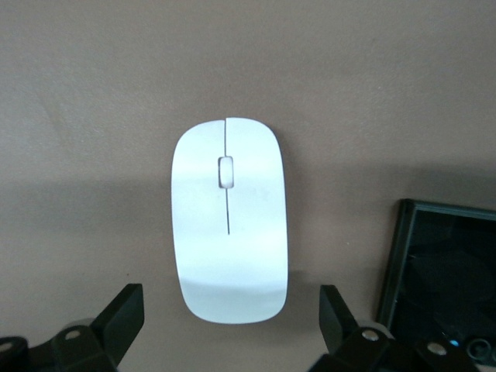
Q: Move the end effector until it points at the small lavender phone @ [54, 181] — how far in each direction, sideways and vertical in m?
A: no small lavender phone in view
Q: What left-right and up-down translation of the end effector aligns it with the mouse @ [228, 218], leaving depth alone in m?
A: left 0.000, then up 0.050
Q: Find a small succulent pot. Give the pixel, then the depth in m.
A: not visible
